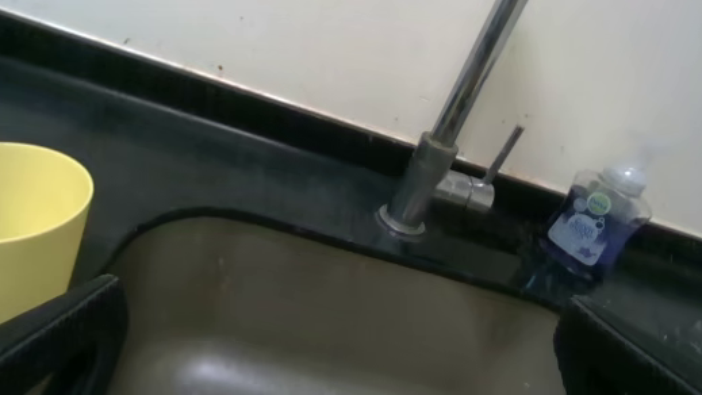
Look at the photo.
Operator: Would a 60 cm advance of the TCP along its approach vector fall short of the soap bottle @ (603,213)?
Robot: no
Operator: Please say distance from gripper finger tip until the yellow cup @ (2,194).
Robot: roughly 0.238 m
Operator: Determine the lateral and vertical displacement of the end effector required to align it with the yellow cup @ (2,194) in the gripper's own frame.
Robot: left 0.190 m, then down 0.057 m
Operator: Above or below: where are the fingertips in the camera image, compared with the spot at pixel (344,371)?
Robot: above
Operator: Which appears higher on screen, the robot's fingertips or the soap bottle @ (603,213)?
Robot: the soap bottle @ (603,213)
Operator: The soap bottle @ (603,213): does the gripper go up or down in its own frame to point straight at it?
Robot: down
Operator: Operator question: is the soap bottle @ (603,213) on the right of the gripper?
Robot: yes
